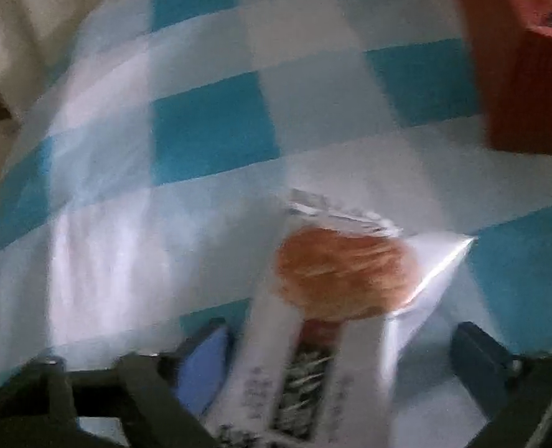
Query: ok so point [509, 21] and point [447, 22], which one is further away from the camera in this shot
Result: Point [447, 22].
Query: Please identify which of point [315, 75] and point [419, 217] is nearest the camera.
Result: Point [419, 217].
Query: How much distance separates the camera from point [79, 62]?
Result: 25.2cm.
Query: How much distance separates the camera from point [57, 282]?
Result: 17.6cm.
